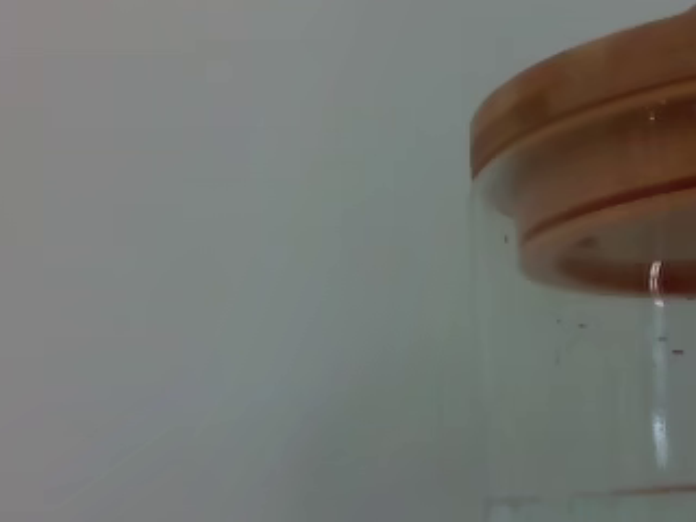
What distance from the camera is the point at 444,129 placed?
1.332 feet

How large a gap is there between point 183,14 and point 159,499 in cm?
14.4

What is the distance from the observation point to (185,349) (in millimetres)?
384

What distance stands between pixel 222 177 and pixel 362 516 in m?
0.108

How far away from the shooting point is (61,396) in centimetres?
37.8

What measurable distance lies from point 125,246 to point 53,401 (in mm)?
49

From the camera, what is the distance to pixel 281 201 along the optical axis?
0.397m

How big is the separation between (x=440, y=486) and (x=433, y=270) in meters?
0.064

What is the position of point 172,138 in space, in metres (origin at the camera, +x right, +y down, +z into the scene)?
(-0.051, -0.036, 0.398)

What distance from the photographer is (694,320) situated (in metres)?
0.317

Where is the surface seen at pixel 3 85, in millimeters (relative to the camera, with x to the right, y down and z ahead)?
(-99, -50, 397)

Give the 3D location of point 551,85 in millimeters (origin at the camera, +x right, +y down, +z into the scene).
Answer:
(41, -35, 265)

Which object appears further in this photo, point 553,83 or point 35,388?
point 35,388

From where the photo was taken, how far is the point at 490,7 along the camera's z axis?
1.365 feet

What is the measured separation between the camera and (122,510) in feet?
1.221

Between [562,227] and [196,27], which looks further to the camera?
[196,27]

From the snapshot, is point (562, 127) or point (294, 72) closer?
point (562, 127)

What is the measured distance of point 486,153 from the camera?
292 mm

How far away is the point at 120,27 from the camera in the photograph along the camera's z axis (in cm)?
40.5

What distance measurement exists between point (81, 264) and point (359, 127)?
0.299ft
